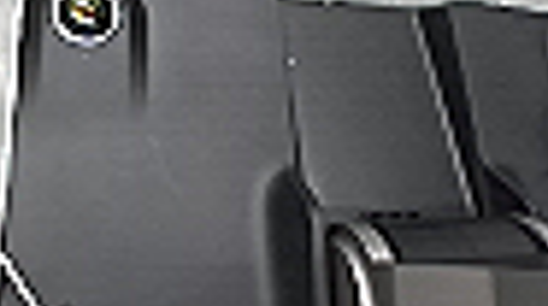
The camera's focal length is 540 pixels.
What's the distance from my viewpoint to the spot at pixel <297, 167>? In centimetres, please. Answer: 46.0 cm
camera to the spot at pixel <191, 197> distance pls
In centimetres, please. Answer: 42.8 cm
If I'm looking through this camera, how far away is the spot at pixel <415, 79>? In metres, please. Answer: 0.568 m
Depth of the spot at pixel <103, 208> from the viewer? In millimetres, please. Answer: 415 mm
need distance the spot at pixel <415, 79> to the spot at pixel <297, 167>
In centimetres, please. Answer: 19.4 cm
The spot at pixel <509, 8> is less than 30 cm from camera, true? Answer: no
